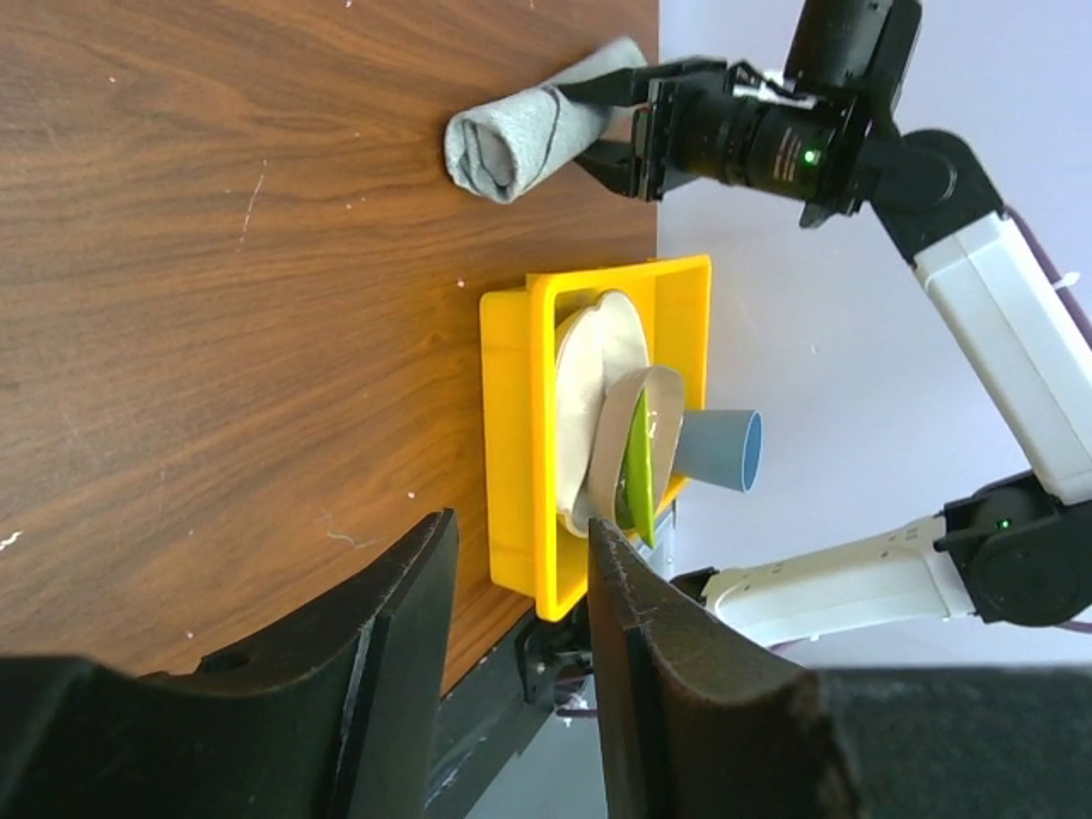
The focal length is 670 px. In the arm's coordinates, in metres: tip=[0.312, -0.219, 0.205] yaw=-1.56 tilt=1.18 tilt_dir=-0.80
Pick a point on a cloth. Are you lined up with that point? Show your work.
Cloth: at (505, 144)
Spot straight below the gripper: (70, 438)
Error right in the picture ~ 0.230 m
Error up in the picture ~ 0.147 m
Picture right, in the arm's axes = (cos(yaw), sin(yaw)) = (cos(-1.56), sin(-1.56)) = (0.011, -1.000)
Picture up, in the arm's axes = (-sin(yaw), cos(yaw)) = (1.000, 0.011)
Move = error right * picture right + error up * picture up = 0.230 * (0.011, -1.000) + 0.147 * (1.000, 0.011) = (0.150, -0.228) m
Goal = tip + move = (0.312, -0.219) + (0.150, -0.228) = (0.462, -0.447) m
Length of the move = sqrt(0.150**2 + (-0.228)**2) = 0.273 m
Lined up (within 0.02 m)? 0.273 >= 0.02, so no
